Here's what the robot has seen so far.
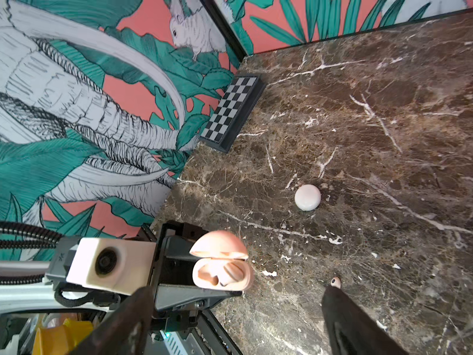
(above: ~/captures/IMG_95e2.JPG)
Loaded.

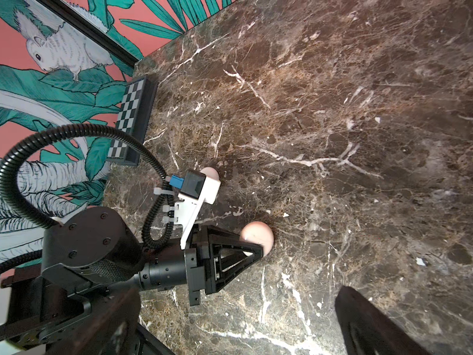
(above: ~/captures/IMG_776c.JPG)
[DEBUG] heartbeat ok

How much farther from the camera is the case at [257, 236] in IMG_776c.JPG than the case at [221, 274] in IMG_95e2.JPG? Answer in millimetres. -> 124 mm.
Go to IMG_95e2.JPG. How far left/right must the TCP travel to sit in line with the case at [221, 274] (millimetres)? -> 9 mm to the left.
